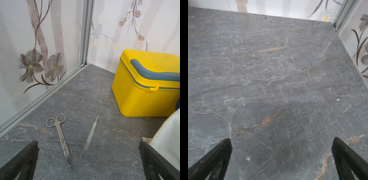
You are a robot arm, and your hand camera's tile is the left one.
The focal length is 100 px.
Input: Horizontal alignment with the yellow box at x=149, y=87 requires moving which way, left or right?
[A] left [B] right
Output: B
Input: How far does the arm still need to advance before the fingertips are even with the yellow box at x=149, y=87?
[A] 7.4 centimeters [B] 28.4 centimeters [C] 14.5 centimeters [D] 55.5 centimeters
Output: C
